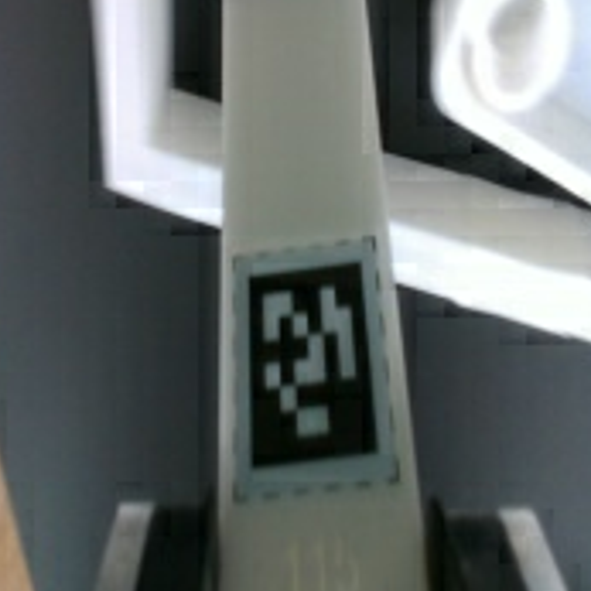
[request] Based on this photo, what's the distance between point column 25, row 247 and point column 445, row 438 in mm?
[reply] About 265 millimetres.
[request] Guess how far point column 76, row 104 is from the lens. Give it in mm.
[reply] Close to 277 millimetres.
[request] Tell me which of point column 117, row 268 and point column 83, row 572 is more distant from the lens.
[reply] It would be point column 83, row 572.
[request] Has point column 445, row 438 got more than 460 millimetres of space between it and the camera? True or false?
[reply] False.
[request] Depth of point column 514, row 449 minus depth of point column 148, row 56 in mm?
[reply] Just about 87 millimetres.
[request] What's the depth to point column 25, row 247 in mm?
[reply] Somewhere near 325 millimetres.
[request] Determine the distance from point column 148, row 56 to point column 76, row 104. Give it in mm.
[reply] I'd say 54 millimetres.
